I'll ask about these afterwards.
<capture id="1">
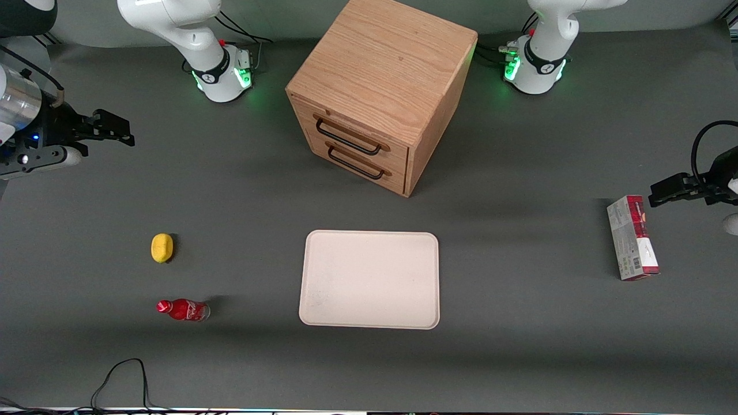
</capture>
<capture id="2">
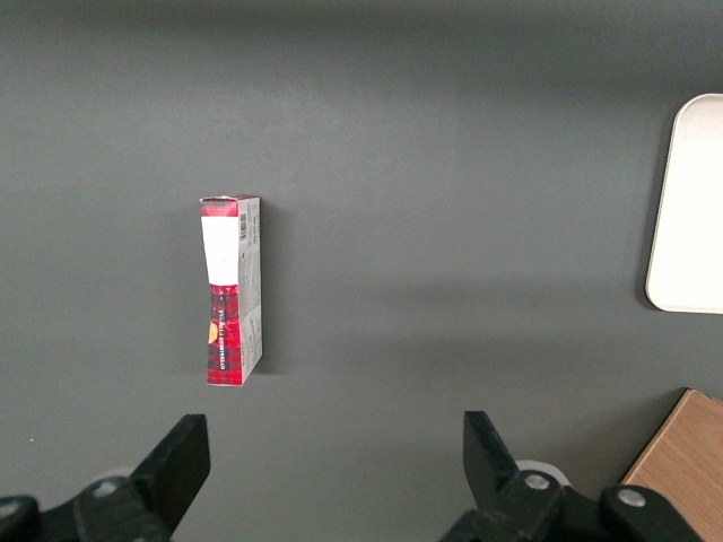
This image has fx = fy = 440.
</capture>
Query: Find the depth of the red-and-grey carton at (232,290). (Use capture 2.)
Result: around 456 millimeters
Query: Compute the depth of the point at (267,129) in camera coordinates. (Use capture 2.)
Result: around 514 millimeters
